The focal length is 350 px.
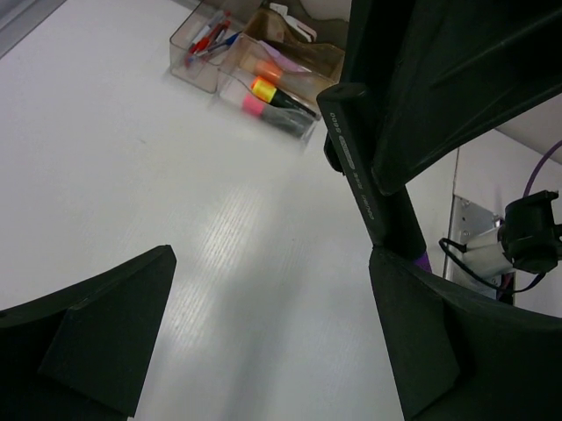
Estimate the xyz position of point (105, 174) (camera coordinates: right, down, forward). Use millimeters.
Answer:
(-229, -47, 438)

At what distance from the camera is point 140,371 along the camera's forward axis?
0.379ft

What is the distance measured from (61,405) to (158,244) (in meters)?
0.362

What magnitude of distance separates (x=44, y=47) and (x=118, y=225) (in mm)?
292

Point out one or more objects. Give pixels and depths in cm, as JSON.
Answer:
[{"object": "trays", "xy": [230, 86], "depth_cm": 54.7}, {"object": "pens", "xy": [204, 42], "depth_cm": 55.3}]

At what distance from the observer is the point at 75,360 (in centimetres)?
8.1

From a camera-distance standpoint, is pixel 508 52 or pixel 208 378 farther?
pixel 208 378

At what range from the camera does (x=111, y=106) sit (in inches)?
18.77

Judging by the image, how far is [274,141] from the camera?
0.531 m

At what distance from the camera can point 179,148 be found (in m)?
0.481

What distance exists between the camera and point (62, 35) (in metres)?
0.499

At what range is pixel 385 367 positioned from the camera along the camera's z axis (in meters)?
0.444

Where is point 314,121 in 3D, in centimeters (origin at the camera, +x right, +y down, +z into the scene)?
(4.9, -14.4, 55.3)

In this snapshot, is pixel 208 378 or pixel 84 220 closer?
pixel 208 378

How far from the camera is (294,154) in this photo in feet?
1.748

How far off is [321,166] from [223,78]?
0.657 ft

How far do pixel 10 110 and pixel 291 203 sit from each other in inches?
15.15

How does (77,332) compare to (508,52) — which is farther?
(508,52)
